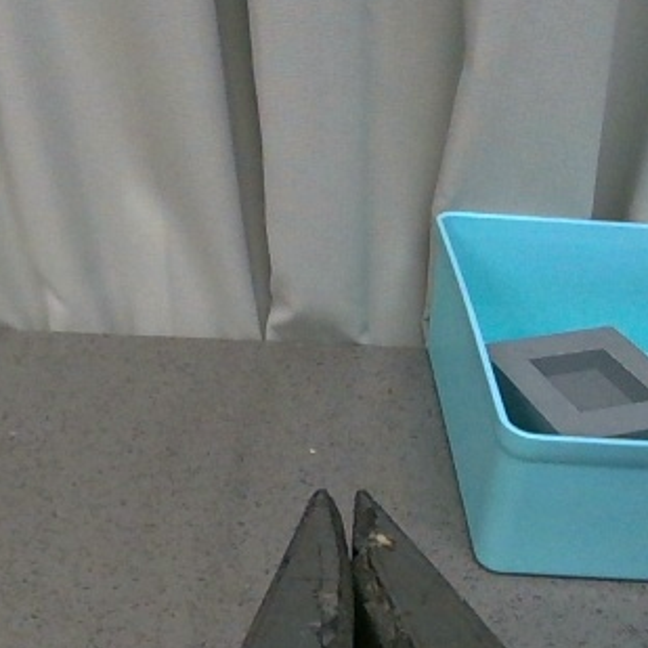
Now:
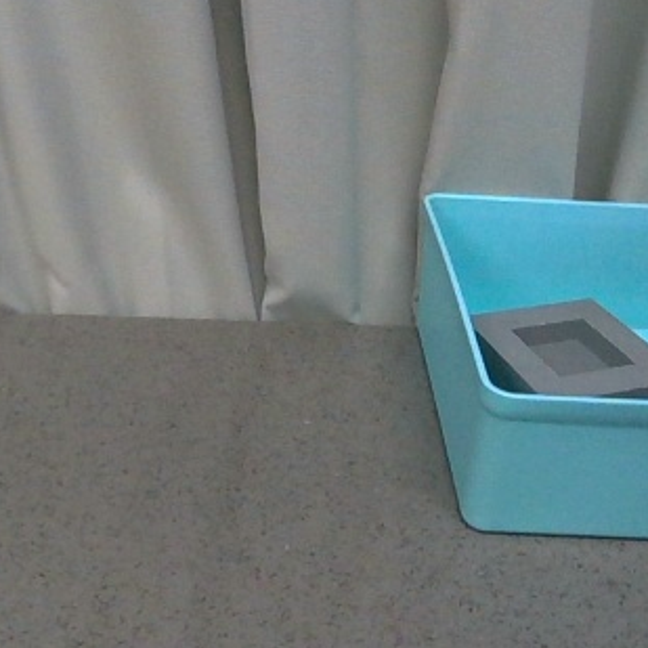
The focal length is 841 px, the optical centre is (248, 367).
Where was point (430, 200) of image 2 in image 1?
[444, 219]
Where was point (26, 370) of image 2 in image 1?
[21, 391]
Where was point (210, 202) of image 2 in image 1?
[214, 219]
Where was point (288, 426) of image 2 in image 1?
[293, 455]
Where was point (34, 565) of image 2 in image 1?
[26, 605]
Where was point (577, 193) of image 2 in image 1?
[596, 211]
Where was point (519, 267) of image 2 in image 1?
[533, 288]
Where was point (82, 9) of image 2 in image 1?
[83, 18]
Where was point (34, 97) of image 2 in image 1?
[32, 108]
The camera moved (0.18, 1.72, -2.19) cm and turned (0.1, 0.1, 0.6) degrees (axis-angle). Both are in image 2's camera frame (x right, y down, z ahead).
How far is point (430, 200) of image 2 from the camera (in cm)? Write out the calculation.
Same point in image 1: (444, 219)
Lens distortion: small
Without the rotation = (444, 219) rotated by (-0.1, -0.1, -0.6) degrees = (441, 219)
Disparity in y = 219 - 200 = 19 px
Pixels from centre = 219 - 367 = -148 px
Depth = (focal length * move down - pixels from centre * move ahead) / disparity = (841 * 1.72 - (-148) * (-2.19)) / 19 = (1446.52 - 324.12) / 19 = 1122.4 / 19 = 59.1 cm
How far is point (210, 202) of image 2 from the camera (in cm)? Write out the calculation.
Same point in image 1: (214, 219)
Lens distortion: small
Without the rotation = (214, 219) rotated by (-0.1, -0.1, -0.6) degrees = (211, 221)
Disparity in y = 221 - 202 = 19 px
Pixels from centre = 221 - 367 = -146 px
Depth = (focal length * move down - pixels from centre * move ahead) / disparity = (841 * 1.72 - (-146) * (-2.19)) / 19 = (1446.52 - 319.74) / 19 = 1126.78 / 19 = 59.3 cm
